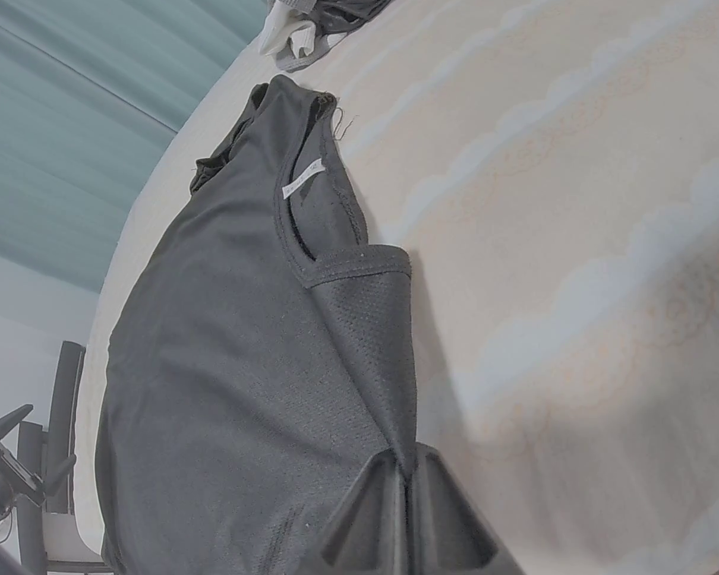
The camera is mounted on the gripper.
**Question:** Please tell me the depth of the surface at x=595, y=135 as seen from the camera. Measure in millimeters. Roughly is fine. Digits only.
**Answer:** 87

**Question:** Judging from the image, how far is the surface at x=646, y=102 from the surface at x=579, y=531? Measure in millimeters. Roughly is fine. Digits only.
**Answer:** 147

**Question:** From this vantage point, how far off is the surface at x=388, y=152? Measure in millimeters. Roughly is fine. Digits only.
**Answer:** 159

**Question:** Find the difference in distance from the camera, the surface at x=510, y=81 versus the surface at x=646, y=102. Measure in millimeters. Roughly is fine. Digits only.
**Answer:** 46

